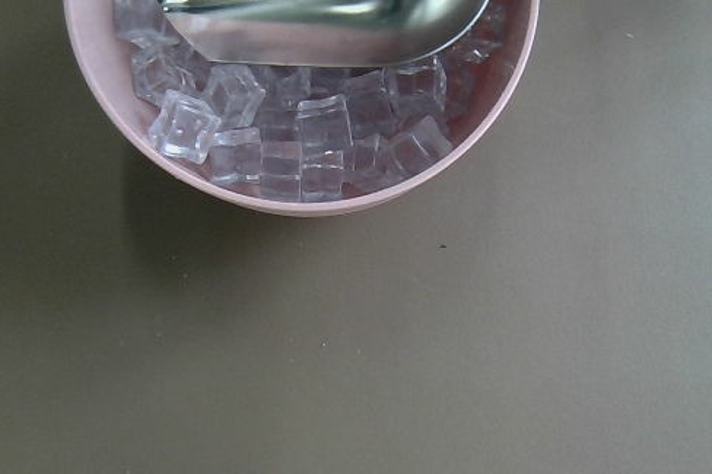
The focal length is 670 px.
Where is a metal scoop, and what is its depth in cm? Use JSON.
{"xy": [253, 24], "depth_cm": 29.1}
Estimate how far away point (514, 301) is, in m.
0.367
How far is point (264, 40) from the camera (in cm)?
29.5
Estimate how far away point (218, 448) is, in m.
0.355
